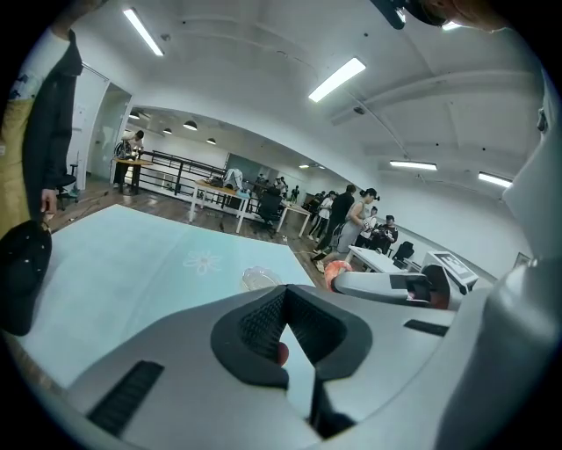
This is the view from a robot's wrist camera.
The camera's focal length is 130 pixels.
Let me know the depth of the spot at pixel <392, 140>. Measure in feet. 8.1 ft.
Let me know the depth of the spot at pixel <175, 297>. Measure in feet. 0.9 ft.
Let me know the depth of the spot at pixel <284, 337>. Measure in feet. 1.0 ft.
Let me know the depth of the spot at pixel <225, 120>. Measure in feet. 7.9 ft.
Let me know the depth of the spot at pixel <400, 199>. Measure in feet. 11.6 ft.
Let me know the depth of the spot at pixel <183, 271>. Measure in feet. 1.2 ft.
